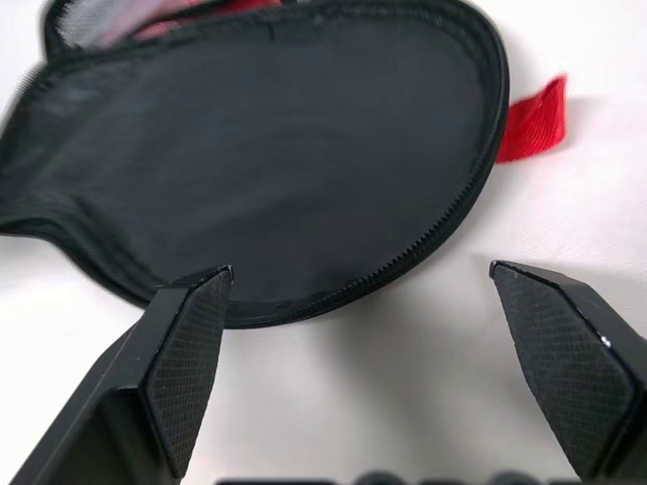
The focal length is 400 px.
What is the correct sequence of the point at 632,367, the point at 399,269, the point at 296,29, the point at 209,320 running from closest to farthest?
the point at 632,367 → the point at 209,320 → the point at 399,269 → the point at 296,29

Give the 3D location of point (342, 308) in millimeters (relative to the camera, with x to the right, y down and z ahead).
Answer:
(7, 20, 120)

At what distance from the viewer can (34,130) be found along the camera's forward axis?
0.212 m

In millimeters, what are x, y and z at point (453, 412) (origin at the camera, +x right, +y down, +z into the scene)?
(34, 43, 100)

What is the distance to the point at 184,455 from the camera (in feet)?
0.231

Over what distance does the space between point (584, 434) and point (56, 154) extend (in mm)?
231

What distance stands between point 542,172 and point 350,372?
8.6 centimetres

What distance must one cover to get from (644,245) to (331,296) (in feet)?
0.288

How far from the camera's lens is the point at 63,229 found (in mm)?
165

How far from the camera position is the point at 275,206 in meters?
0.138

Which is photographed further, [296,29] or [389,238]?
[296,29]

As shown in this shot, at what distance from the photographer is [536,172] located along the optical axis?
0.409 feet

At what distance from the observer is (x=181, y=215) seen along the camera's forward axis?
0.153 meters

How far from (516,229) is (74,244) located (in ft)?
0.536

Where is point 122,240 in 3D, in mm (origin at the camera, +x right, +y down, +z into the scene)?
(-77, -1, 155)

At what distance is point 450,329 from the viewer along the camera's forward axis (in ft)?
0.360

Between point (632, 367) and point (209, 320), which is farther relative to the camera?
point (209, 320)

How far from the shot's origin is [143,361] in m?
0.062

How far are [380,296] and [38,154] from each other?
0.636 feet

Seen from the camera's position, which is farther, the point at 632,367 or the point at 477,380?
the point at 477,380

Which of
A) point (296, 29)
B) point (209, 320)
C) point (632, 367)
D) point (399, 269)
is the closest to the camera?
point (632, 367)

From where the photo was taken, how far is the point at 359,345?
11.5cm
